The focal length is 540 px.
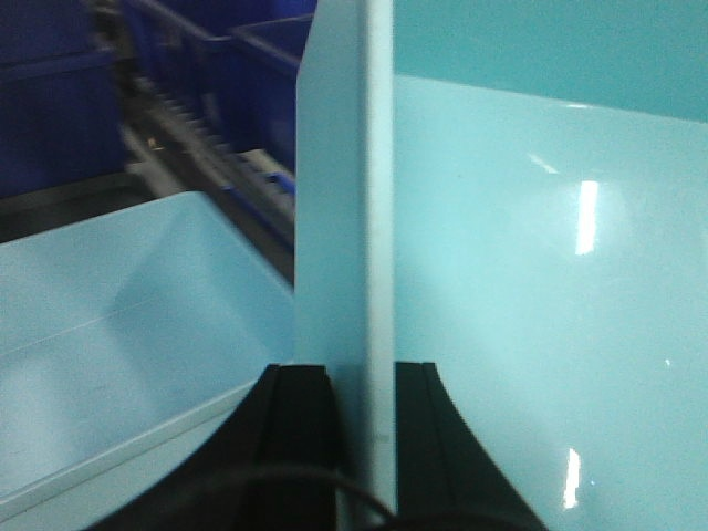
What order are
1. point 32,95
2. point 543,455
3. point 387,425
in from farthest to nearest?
1. point 32,95
2. point 543,455
3. point 387,425

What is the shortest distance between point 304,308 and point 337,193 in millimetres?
75

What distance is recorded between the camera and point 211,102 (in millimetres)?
818

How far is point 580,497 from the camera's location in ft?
0.611

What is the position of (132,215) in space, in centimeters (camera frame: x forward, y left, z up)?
(49.8, 19.0, 2.4)

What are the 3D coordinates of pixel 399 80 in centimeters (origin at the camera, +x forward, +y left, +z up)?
(20.0, -2.1, 5.9)

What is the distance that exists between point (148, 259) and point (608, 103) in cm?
42.4

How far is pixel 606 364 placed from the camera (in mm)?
205

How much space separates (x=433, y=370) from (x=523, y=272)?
4.39 inches

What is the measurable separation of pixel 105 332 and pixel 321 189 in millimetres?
443

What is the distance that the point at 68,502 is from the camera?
28.6cm

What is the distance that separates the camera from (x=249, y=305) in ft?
1.617

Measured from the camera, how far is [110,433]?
1.407 feet

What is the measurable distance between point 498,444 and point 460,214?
0.081 meters

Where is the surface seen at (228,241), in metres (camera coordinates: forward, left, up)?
(0.481, 0.099, 0.000)

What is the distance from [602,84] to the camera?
0.214 meters

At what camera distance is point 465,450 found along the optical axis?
81mm

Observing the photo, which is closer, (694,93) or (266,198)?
(694,93)

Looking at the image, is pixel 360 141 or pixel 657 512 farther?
pixel 657 512

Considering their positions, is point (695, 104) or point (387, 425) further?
point (695, 104)

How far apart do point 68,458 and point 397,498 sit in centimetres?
42.5

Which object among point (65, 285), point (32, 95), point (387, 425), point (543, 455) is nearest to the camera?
point (387, 425)

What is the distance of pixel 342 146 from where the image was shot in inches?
4.25
